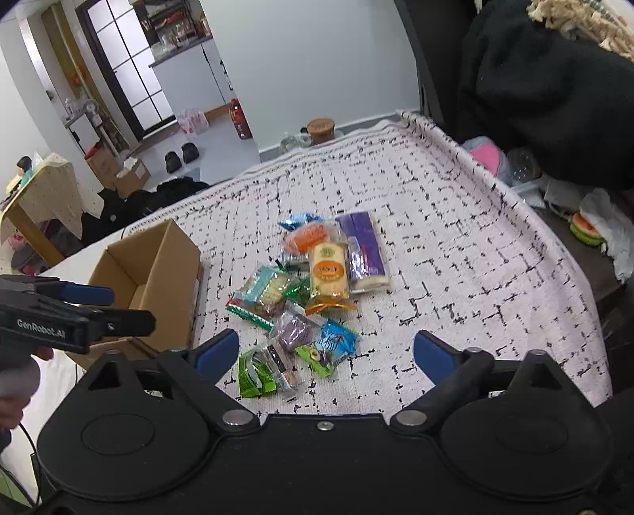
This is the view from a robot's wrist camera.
Check which of the box located at <159, 262> and the surface at <567, 251> is farther from the camera.
a. the surface at <567, 251>
b. the box located at <159, 262>
-> b
What's the 3D distance the green packet located at <256, 374> to the small purple sachet located at <295, 331>?
a. 1.7 centimeters
b. 11.6 centimeters
c. 3.3 centimeters
d. 6.2 centimeters
-> d
Between the surface at <136, 426> and the blue foil pouch located at <337, 341>, what's closest to the camera?
a. the surface at <136, 426>
b. the blue foil pouch located at <337, 341>
-> a
Farther one, the surface at <329, 82> or the small purple sachet located at <295, 331>?
a. the small purple sachet located at <295, 331>
b. the surface at <329, 82>
-> b
Give me the depth of the green packet located at <256, 374>.
a. 42.6 centimeters
b. 27.5 centimeters
-> b
How far does the camera sit from the surface at <389, 142>?
a. 35.9 centimeters
b. 103.8 centimeters
c. 51.1 centimeters
d. 72.9 centimeters
-> c
How far from the camera would you say the surface at <320, 393> is?
a. 27.3 centimeters
b. 12.8 centimeters
-> a
Say how far the box located at <159, 262> is from the surface at <129, 61>.
a. 325.7 centimeters
b. 592.4 centimeters
c. 1077.3 centimeters
-> a
